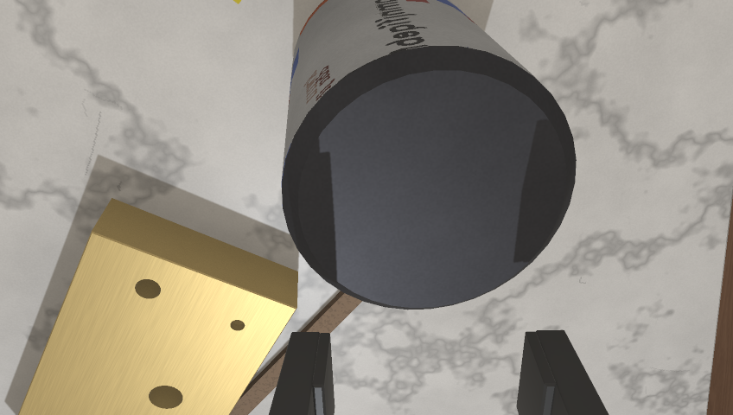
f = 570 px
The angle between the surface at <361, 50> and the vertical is 0 degrees.
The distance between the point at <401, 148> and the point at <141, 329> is 18 cm.
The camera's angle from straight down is 31 degrees.
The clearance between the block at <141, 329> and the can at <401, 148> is 7 cm.
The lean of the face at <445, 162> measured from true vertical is 90 degrees.
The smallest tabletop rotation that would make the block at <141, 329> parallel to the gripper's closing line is 59 degrees.
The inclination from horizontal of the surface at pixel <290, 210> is 45 degrees.
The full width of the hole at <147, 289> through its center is 1 cm.
